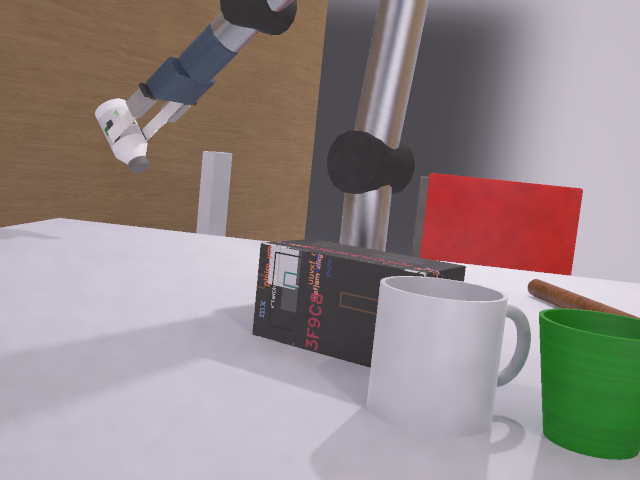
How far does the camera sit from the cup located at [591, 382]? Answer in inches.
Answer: 17.8
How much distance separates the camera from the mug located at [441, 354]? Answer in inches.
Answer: 18.3
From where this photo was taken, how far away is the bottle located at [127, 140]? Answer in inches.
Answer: 44.4
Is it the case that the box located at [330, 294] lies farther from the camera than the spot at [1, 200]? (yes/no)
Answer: no
